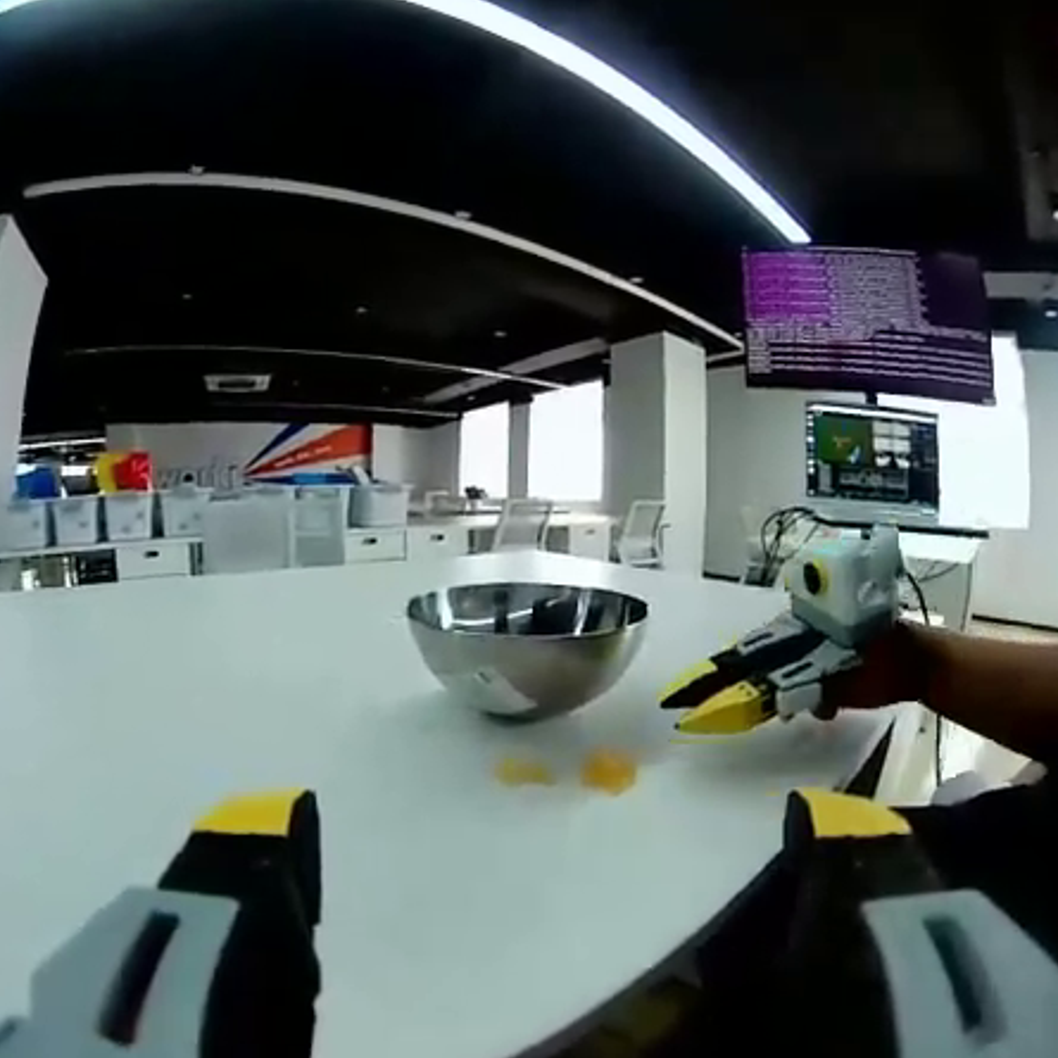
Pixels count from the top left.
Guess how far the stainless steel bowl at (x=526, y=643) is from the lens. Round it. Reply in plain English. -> Estimated at 32 centimeters.
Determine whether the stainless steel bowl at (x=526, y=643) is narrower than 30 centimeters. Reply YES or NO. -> YES
